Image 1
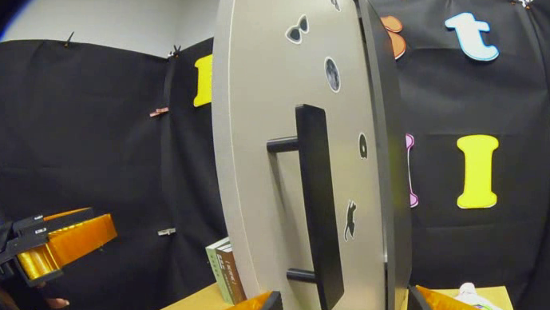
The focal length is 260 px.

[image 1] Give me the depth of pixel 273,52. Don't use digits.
seven inches
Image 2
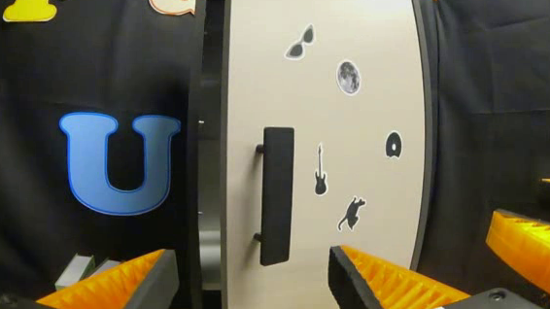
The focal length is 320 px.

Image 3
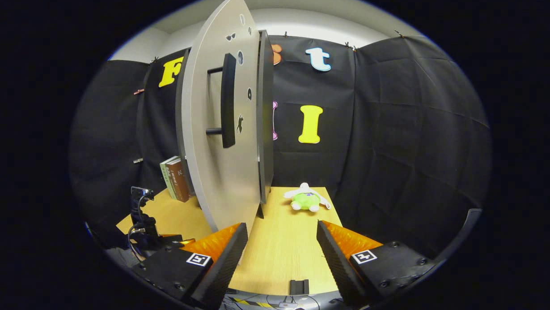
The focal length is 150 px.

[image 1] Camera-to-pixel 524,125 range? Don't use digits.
twenty-four inches
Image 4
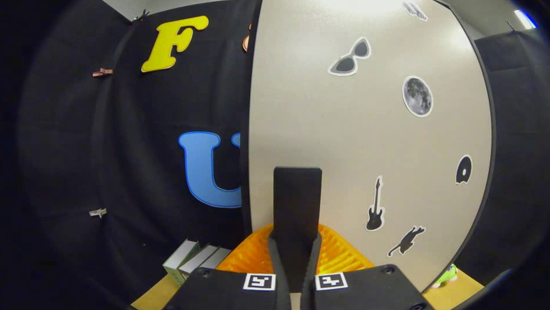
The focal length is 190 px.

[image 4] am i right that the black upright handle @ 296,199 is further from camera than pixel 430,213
nope
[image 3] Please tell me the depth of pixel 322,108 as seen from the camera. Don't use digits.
thirty-eight inches
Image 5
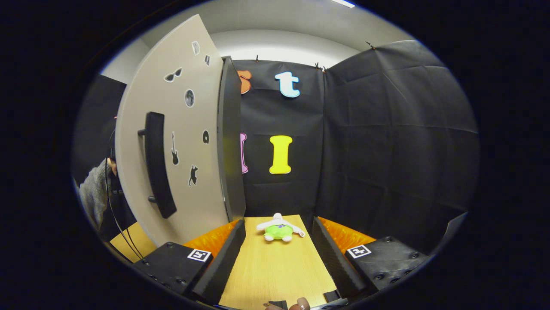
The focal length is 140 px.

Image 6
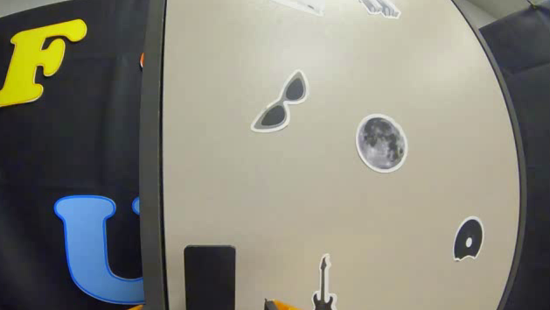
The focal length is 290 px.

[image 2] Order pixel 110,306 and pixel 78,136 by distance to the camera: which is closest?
pixel 110,306
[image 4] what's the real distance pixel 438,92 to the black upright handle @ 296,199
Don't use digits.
eight inches
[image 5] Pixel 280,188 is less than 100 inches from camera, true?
yep
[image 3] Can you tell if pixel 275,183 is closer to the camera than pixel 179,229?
nope
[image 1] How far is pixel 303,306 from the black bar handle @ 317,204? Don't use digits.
four inches
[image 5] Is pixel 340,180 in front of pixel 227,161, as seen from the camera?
nope
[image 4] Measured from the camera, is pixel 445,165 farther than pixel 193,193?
nope
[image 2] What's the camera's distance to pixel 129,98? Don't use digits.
thirty inches
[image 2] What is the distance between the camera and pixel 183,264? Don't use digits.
thirty-four inches
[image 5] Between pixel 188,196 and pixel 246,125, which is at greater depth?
pixel 246,125
